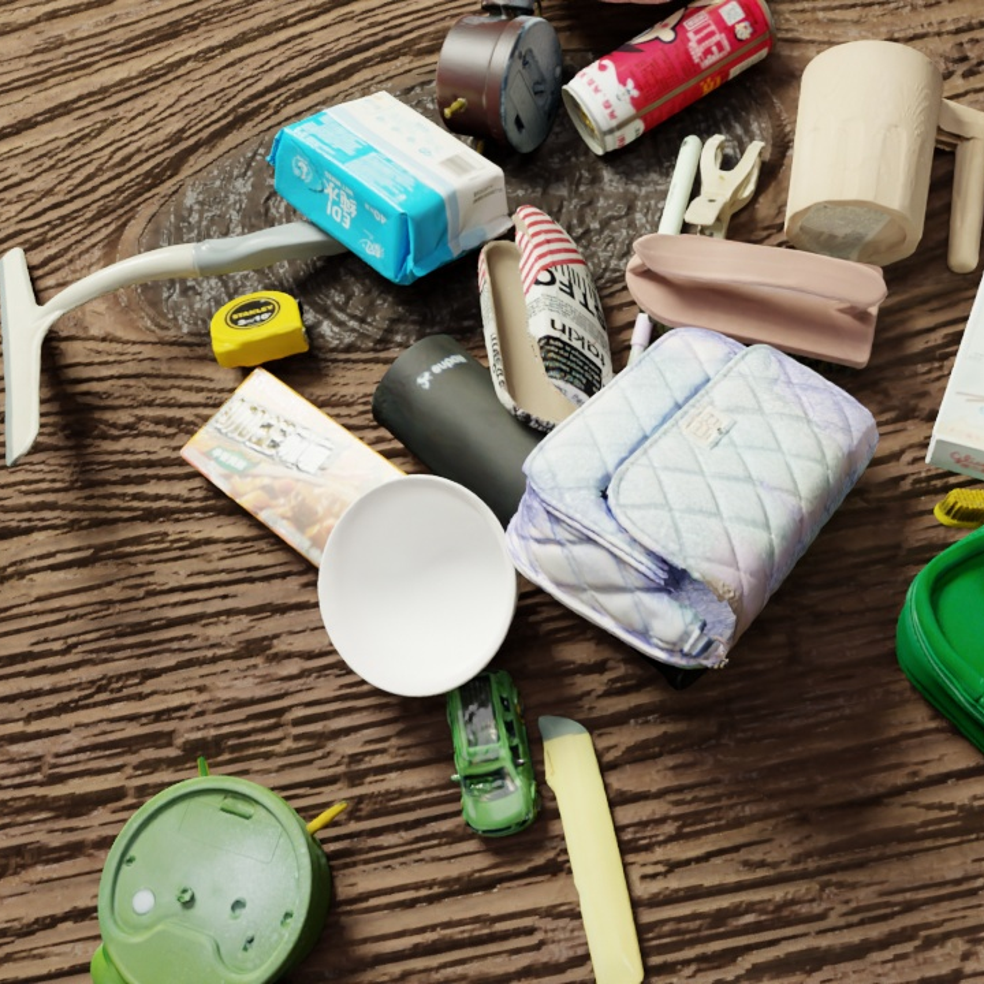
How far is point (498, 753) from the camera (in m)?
0.664
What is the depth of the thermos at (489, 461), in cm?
71.4
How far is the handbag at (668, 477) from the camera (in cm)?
64.5
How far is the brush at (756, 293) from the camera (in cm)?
71.8
